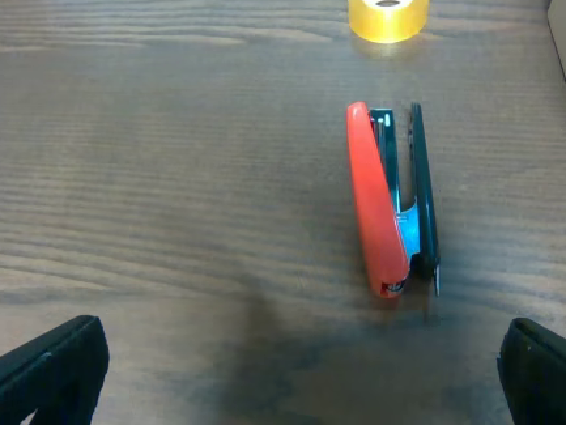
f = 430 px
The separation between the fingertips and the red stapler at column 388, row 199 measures 0.106 m.
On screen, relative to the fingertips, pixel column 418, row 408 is lower.
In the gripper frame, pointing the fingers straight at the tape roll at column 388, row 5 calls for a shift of 0.058 m right and 0.059 m up.
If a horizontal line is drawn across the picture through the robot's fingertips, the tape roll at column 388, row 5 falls above it.
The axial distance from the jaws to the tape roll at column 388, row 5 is 0.231 m.
